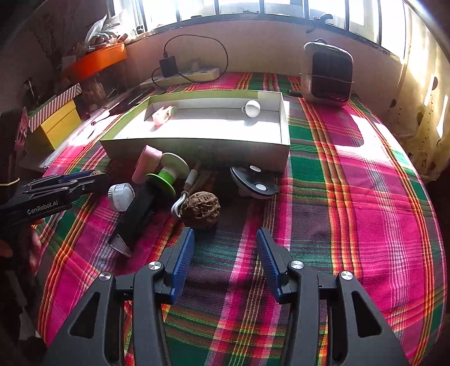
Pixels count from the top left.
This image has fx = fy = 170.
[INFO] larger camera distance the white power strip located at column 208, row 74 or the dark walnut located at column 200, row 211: The white power strip.
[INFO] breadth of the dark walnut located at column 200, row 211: 3 cm.
